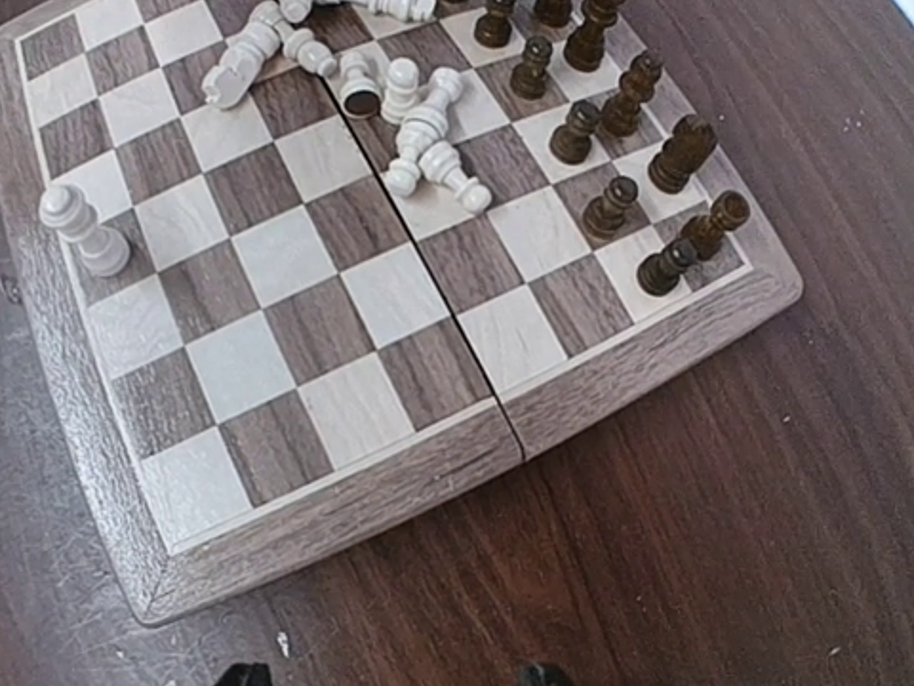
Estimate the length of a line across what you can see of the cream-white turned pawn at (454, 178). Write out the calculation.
Actual span ≈ 2.9 cm
Edge pixels: (427, 151), (485, 208)
Span in the image = √((485 − 427)² + (208 − 151)²) = 81 px
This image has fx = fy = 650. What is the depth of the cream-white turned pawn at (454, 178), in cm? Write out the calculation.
Distance = focal length × actual span / span in the image = 650 × 2.9 / 81 = 23.3 cm
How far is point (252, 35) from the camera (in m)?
0.232
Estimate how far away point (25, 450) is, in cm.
23.1
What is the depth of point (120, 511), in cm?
20.2
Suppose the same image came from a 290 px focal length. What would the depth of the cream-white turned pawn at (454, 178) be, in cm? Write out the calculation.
Distance = focal length × actual span / span in the image = 290 × 2.9 / 81 = 10.4 cm
